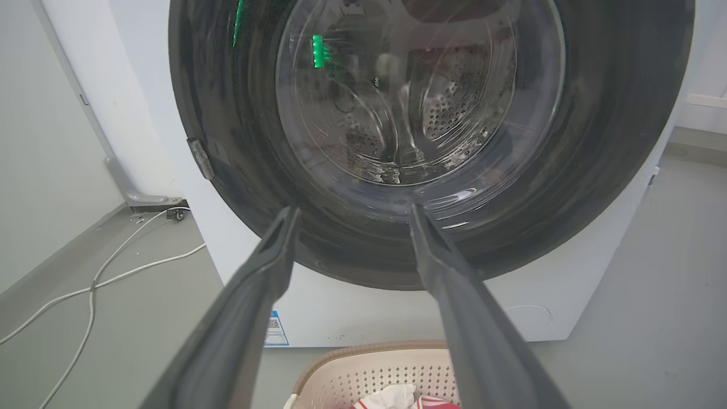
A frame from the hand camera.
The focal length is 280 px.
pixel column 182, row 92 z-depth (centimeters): 27
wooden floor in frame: no
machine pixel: column 351, row 318
